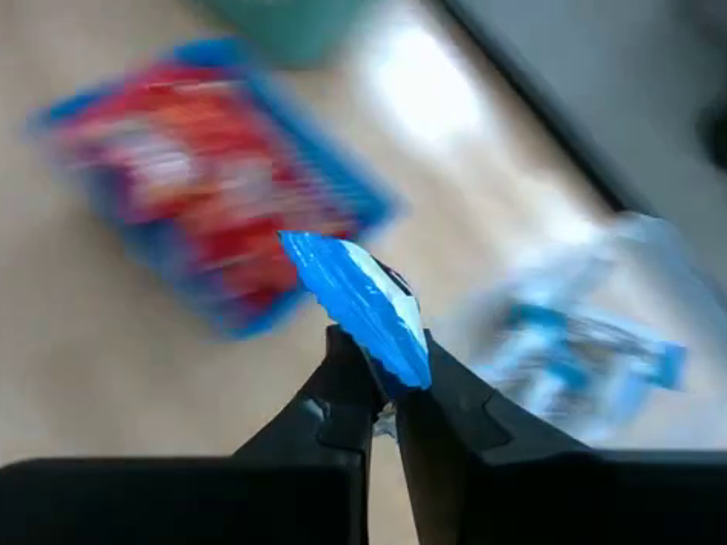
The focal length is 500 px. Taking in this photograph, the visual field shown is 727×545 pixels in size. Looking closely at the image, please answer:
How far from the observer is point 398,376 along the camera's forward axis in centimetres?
8.1

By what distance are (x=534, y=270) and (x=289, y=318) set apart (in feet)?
0.605

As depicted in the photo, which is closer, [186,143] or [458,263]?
[186,143]

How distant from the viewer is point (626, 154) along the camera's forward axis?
6.291 ft

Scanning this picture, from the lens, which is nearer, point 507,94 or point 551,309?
point 551,309

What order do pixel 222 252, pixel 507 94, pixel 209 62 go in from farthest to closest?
pixel 507 94 → pixel 209 62 → pixel 222 252

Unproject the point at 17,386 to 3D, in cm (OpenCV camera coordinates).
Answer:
(-16.7, 5.5, 23.3)

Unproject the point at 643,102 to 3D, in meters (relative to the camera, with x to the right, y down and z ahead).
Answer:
(1.121, -0.685, 2.038)

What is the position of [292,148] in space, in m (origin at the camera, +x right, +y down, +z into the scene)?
(-0.039, -0.069, 0.275)

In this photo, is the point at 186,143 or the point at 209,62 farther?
the point at 209,62

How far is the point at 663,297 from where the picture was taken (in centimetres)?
34.6

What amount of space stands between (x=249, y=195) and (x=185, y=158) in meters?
0.037

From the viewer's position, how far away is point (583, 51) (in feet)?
6.594

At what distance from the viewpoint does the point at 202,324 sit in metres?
0.275

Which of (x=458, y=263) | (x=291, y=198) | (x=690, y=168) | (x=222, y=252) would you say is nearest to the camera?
(x=222, y=252)

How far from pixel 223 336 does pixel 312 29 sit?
21.3 cm

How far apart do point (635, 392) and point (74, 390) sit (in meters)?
0.327

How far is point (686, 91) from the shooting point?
2064 mm

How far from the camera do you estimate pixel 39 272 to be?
0.258m

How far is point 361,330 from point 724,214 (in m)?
2.330

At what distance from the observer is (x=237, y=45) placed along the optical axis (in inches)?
14.66

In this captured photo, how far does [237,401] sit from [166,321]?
58 millimetres

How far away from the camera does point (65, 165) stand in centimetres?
28.9
